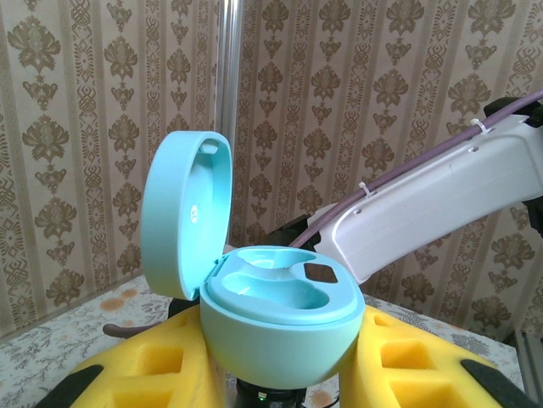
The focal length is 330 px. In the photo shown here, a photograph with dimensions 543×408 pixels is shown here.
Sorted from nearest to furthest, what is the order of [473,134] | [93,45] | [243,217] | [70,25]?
[473,134], [70,25], [93,45], [243,217]

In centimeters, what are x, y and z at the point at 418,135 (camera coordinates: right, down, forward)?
(28.8, -13.8, 65.8)

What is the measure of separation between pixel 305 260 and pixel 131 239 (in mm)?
693

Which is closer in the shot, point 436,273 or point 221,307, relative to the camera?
point 221,307

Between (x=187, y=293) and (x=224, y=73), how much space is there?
0.832 metres

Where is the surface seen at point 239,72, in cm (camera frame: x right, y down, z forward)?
(-8.7, -33.0, 82.7)

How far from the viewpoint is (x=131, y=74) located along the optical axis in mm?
622

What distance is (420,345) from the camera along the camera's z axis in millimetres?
71

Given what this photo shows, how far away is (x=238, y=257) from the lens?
0.317ft

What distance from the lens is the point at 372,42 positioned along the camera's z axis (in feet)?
2.165

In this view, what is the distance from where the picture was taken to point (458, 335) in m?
0.610

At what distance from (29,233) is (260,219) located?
0.517 m

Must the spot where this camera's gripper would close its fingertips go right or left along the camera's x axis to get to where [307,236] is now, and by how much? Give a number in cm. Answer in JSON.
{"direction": "right", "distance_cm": 2.4}

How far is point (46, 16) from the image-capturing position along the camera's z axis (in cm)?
48.3

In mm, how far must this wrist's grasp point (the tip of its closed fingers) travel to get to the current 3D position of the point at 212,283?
29

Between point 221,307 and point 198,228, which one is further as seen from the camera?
point 198,228

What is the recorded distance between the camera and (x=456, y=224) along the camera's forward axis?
0.249m

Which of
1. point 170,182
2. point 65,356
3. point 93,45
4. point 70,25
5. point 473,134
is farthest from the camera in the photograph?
point 93,45

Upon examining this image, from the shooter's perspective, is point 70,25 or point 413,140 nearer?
point 70,25

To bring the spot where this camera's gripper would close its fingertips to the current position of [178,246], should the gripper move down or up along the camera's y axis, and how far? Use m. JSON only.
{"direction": "up", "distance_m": 0.027}

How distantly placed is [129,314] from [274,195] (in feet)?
1.427

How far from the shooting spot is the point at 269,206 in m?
0.877

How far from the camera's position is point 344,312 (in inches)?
2.67

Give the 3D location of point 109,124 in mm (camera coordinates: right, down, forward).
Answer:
(-305, -148, 608)

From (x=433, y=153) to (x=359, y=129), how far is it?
47.7cm

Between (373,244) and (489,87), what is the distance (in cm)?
50.7

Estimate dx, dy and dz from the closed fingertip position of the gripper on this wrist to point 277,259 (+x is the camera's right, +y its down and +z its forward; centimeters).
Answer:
(-0.1, -1.7, 1.1)
